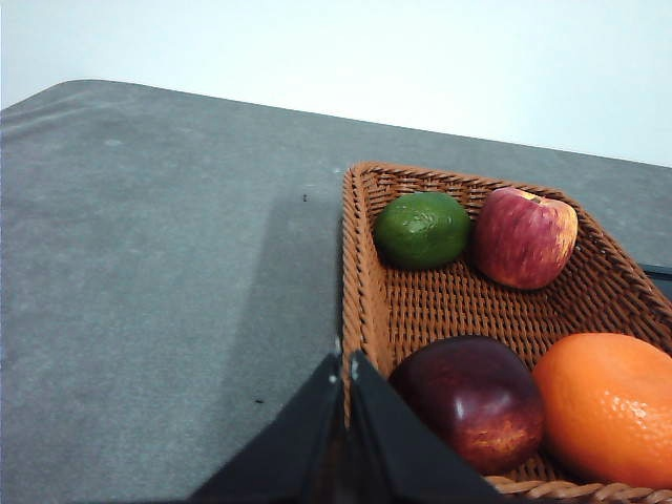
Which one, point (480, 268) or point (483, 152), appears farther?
point (483, 152)

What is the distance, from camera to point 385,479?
73 millimetres

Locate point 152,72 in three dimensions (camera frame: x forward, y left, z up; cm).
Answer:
(68.9, 28.3, 25.6)

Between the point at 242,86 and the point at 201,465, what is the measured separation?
1.940 feet

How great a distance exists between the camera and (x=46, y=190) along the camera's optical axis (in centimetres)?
40.8

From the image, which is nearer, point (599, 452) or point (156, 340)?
point (599, 452)

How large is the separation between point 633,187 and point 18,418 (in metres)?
0.714

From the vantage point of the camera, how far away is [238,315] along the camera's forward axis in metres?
0.312

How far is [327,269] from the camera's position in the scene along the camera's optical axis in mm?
372

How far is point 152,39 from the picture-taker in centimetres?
66.3

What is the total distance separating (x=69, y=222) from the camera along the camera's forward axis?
37.3 cm

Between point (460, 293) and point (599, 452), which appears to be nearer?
point (599, 452)

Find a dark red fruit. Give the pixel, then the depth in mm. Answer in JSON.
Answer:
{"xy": [475, 399], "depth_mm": 192}

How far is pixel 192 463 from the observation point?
8.72 inches

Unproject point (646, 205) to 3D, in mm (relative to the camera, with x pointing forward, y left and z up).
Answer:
(602, -372, 58)

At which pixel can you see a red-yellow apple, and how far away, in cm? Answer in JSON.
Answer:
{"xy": [524, 237], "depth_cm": 33.1}

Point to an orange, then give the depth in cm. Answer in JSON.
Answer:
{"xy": [609, 403], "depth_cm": 20.5}

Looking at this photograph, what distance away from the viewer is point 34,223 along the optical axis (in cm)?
36.4

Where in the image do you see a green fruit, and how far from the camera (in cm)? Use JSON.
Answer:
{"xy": [422, 230], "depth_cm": 33.6}

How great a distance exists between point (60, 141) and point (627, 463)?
0.550 meters

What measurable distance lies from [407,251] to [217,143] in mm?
319
